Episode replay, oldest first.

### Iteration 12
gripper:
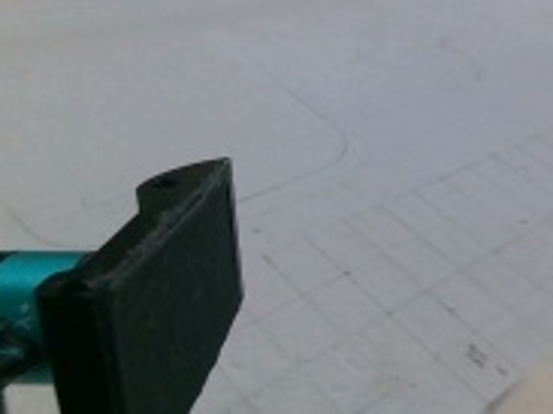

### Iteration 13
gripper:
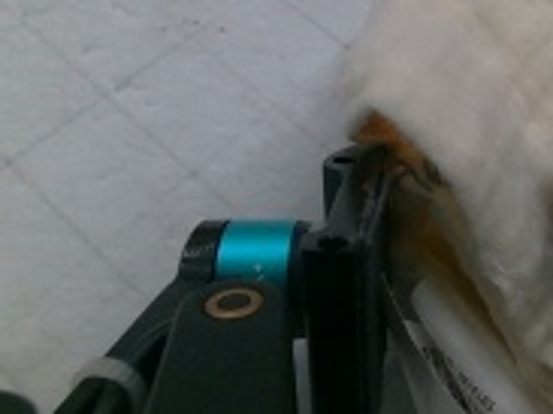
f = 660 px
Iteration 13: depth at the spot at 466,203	0.081 m
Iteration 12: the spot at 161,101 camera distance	0.332 m

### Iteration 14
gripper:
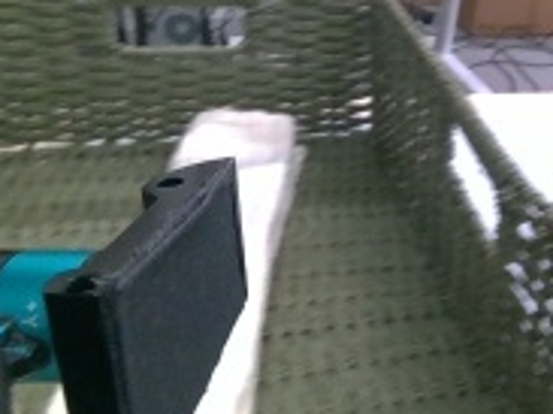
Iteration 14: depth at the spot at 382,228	0.391 m
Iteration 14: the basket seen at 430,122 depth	0.336 m
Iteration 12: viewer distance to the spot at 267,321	0.225 m
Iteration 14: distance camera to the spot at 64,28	0.421 m
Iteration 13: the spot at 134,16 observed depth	0.134 m
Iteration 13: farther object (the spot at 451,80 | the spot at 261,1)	the spot at 261,1
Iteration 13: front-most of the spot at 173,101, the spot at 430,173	the spot at 430,173
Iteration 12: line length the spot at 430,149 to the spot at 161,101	0.133 m
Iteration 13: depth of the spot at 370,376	0.075 m
